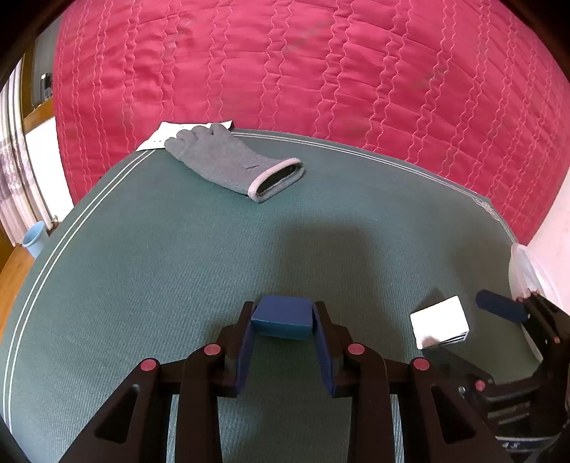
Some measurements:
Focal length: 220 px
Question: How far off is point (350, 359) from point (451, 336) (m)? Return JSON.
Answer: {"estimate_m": 0.103}

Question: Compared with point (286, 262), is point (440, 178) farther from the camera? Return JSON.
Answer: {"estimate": true}

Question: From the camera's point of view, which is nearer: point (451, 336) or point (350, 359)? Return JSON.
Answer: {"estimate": "point (350, 359)"}

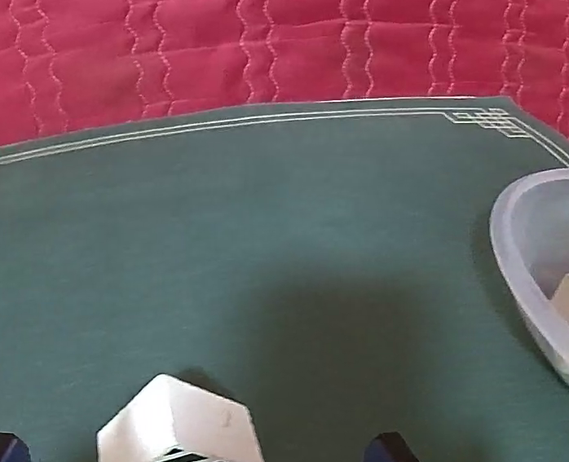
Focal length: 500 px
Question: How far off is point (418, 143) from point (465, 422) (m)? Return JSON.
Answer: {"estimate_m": 0.264}

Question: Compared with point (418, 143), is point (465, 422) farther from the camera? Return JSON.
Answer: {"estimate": false}

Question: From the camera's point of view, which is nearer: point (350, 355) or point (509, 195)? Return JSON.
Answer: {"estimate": "point (350, 355)"}

